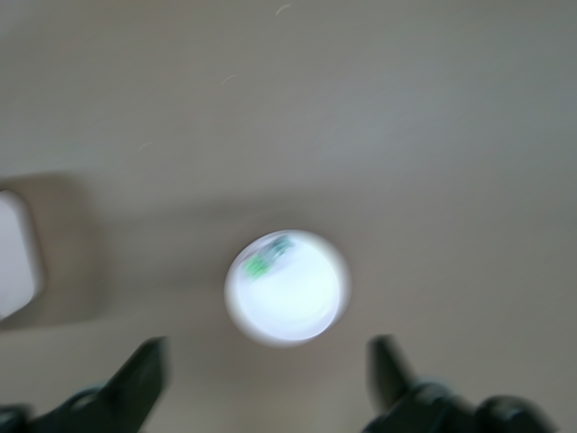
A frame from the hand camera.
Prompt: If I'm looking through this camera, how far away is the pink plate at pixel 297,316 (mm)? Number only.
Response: 575

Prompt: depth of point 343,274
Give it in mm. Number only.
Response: 552

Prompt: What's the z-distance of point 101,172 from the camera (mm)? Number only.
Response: 555

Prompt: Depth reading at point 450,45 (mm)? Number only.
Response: 505

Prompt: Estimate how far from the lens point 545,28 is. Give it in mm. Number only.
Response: 496

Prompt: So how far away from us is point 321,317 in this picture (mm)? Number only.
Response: 570

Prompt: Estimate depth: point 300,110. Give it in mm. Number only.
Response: 528

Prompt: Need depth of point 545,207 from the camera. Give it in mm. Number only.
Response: 534

